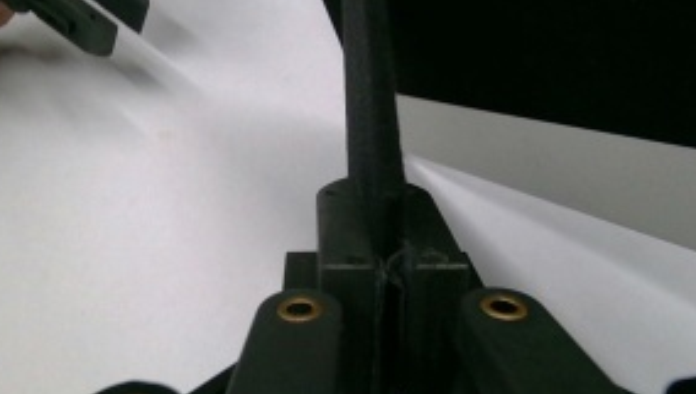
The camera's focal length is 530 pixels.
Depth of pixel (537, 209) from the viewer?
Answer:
20.4 cm
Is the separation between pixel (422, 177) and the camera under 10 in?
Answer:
yes
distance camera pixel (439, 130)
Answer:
20.0 cm
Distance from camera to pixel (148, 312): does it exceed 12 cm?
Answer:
yes
